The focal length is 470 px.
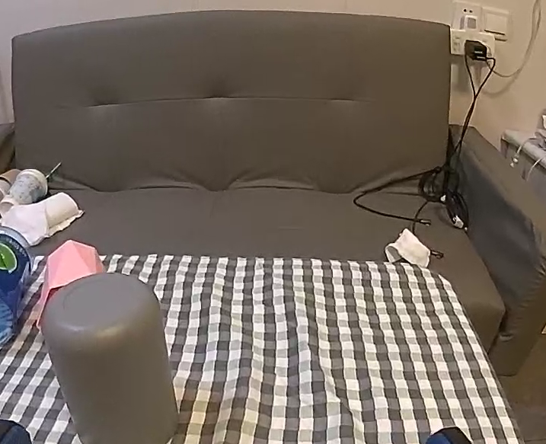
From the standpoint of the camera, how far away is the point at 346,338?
1.207 ft

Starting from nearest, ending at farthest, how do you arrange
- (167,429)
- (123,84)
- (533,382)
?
(167,429) → (533,382) → (123,84)

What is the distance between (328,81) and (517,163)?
1.853 feet

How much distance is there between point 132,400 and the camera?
23.7 centimetres

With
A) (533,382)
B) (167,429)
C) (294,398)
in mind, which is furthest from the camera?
(533,382)

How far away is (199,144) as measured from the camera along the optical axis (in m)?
1.160

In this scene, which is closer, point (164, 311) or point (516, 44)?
point (164, 311)

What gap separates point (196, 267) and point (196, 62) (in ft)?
2.614

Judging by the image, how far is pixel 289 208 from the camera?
1.070 metres

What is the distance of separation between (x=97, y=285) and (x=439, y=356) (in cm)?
26.6

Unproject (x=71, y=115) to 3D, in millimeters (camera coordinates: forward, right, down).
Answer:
(1148, -525, -298)

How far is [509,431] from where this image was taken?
10.97 inches

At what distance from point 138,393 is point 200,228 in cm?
75.6

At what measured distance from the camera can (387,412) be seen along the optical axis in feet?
0.975

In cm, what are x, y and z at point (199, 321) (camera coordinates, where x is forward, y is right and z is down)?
(38.2, -6.1, 8.2)

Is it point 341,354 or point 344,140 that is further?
point 344,140

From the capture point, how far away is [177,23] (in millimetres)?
1088

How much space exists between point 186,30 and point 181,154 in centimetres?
32.0

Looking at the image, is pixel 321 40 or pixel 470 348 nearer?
pixel 470 348

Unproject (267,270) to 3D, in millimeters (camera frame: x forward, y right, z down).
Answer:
(452, -5, 47)

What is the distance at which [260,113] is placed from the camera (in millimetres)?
1137

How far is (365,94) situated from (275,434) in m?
0.979

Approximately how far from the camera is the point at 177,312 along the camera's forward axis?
1.298ft
